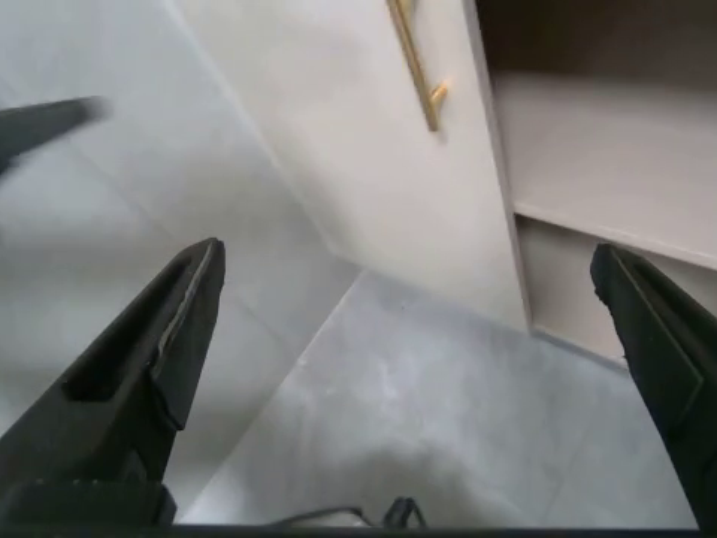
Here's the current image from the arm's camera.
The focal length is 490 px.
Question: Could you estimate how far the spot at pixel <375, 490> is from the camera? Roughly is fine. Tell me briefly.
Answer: The spot at pixel <375, 490> has a depth from the camera of 845 millimetres.

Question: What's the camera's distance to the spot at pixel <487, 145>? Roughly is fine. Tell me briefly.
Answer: The spot at pixel <487, 145> lies at roughly 451 millimetres from the camera.

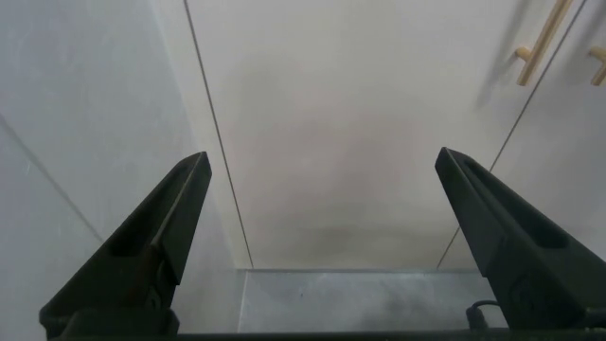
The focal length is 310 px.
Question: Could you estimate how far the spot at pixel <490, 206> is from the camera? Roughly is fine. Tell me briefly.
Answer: The spot at pixel <490, 206> has a depth from the camera of 92 millimetres.

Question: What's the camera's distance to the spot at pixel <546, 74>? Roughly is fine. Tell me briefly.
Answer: The spot at pixel <546, 74> lies at roughly 366 millimetres from the camera.

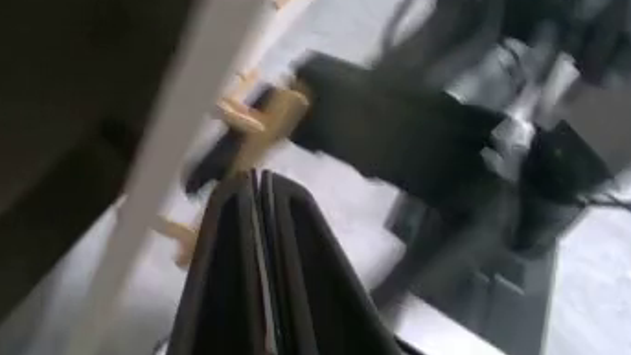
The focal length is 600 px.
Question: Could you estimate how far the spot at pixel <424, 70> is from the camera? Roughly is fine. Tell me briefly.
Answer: The spot at pixel <424, 70> has a depth from the camera of 285 millimetres.

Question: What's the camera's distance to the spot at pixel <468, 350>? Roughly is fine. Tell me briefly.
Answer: The spot at pixel <468, 350> lies at roughly 487 millimetres from the camera.

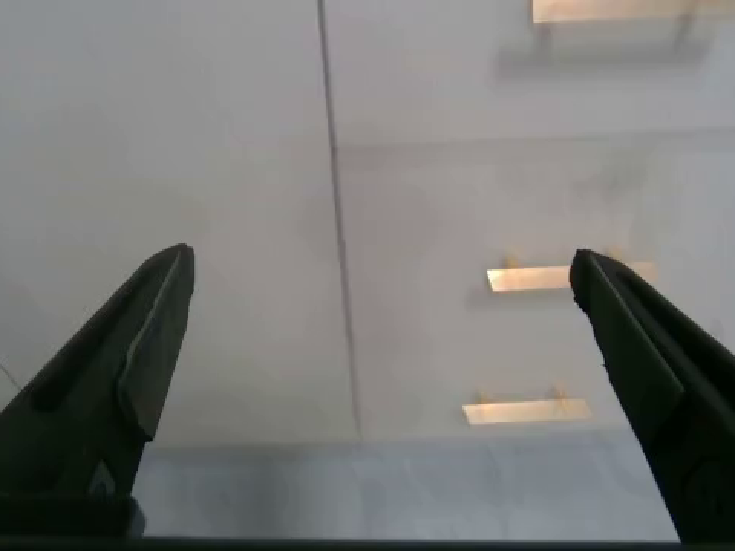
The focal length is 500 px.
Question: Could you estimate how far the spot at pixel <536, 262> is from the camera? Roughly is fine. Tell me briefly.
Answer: The spot at pixel <536, 262> has a depth from the camera of 506 millimetres.

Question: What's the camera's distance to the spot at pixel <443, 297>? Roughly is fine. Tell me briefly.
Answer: The spot at pixel <443, 297> lies at roughly 541 millimetres from the camera.

